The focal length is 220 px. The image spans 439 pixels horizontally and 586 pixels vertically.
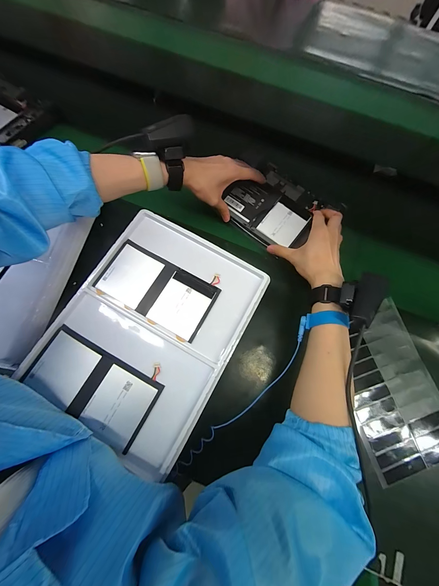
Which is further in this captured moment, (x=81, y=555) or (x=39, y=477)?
(x=39, y=477)

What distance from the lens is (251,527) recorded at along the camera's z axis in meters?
0.182

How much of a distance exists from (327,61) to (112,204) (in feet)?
2.466

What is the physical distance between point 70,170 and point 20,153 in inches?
1.85

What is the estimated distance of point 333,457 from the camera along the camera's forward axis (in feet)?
0.734

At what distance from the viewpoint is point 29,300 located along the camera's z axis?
0.366 metres

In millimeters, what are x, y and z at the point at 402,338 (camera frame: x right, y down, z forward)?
(323, 81, 393)

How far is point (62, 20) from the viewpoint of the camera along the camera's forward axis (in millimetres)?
665

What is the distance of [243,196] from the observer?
0.457 metres

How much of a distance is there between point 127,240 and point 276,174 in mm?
338

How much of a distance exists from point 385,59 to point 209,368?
103.4cm

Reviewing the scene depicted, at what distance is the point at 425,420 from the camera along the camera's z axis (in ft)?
1.184

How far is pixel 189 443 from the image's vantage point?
0.337 m

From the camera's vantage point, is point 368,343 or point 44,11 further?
point 44,11

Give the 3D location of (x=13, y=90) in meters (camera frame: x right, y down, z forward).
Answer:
(-0.480, -0.471, 0.519)

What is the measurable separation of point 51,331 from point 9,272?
0.449 feet

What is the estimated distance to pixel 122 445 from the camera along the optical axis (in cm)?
28.4

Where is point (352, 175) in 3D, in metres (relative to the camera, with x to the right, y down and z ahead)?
(0.299, -0.264, 0.502)

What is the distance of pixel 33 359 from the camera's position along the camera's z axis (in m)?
0.307

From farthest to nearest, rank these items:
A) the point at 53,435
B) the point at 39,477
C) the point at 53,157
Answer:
the point at 53,157, the point at 53,435, the point at 39,477

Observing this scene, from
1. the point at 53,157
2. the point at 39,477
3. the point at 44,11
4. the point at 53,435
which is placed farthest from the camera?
the point at 44,11

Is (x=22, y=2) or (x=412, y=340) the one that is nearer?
(x=412, y=340)

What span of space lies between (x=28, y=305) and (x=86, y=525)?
13.05 inches
